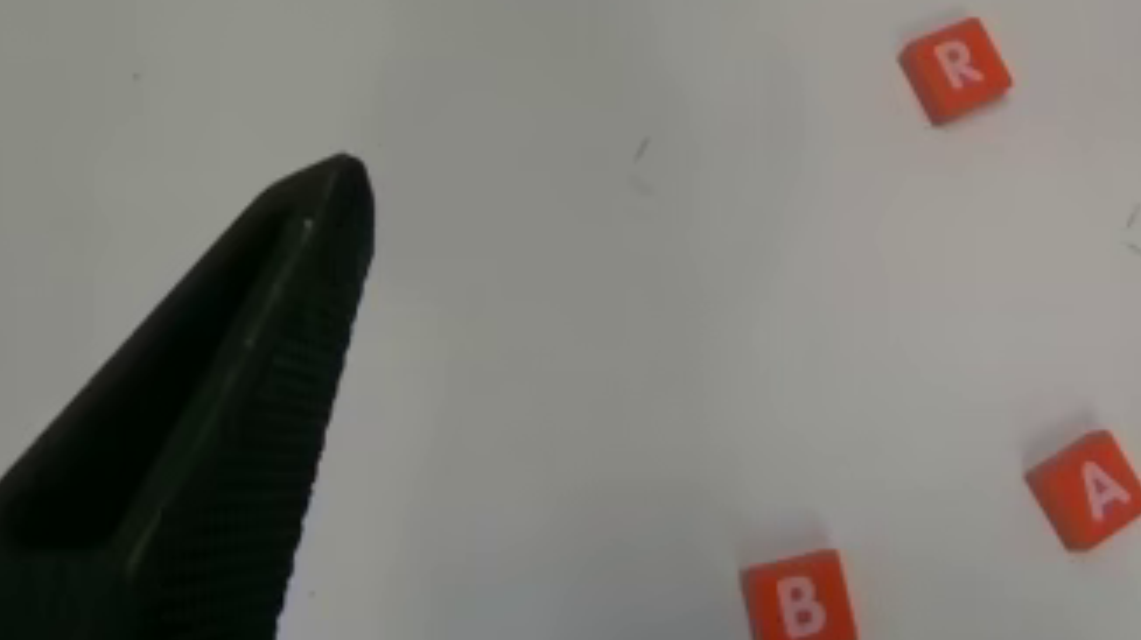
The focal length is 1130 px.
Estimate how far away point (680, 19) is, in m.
0.41
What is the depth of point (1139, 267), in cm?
41.5
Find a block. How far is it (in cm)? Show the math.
Pixel: (796, 589)
Endpoints: (751, 619), (850, 596)
Apparent size = sqrt((850 - 751)^2 + (619 - 596)^2) = 102 px
Physical size: about 3.1 cm
Distance from the camera = focal length * physical size / apparent size = 1130 * 3.1 / 102 = 34.3 cm
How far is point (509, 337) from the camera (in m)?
0.37
